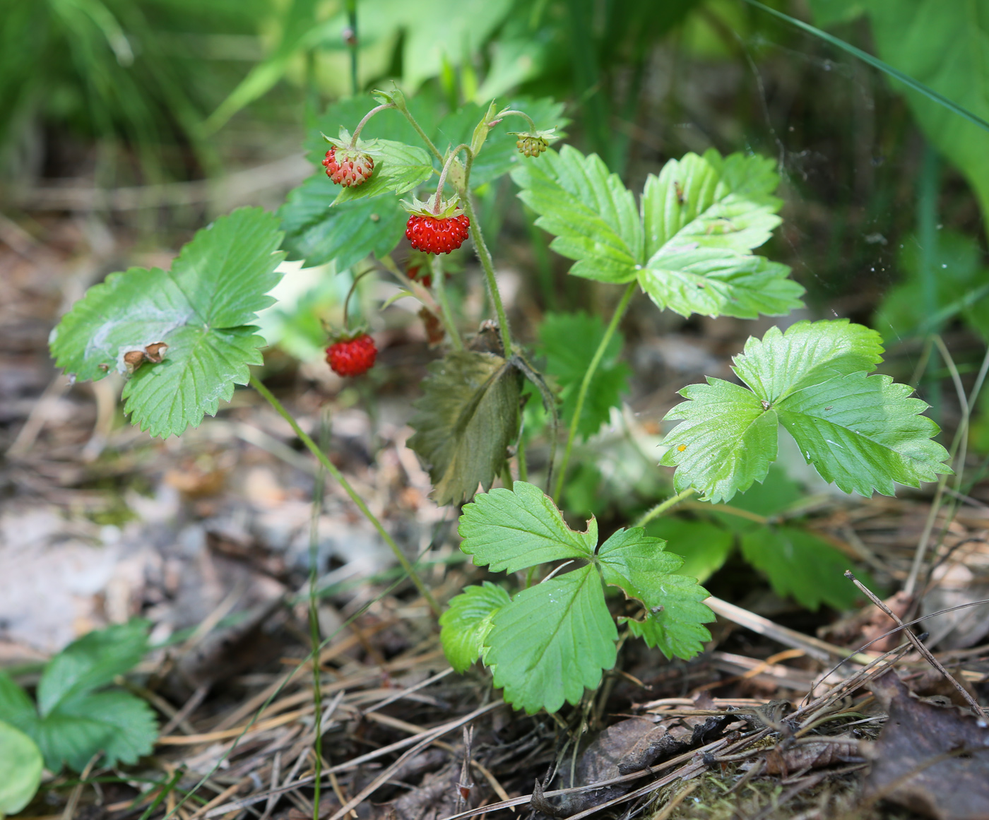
Could you estimate how far the green trifoliate leaf near (811, 412) is from the camera? Use metres. No need to be exact.
0.16
Please estimate how far the wild strawberry plant near (487, 367) lies from the dry brown leaf on ground near (638, 752). Use metres. No need to be exact.
0.08
Verify: the wild strawberry plant near (487, 367) has smaller depth from the camera than the red strawberry fruit near (436, 227). Return a boolean.
False
What is the depth value of the out-of-focus leaf near (180, 323)? Use metres. No need to be exact.
0.19
At what distance from the camera does the dry brown leaf on ground near (638, 752) appear? Use metres. No need to be exact.
0.17
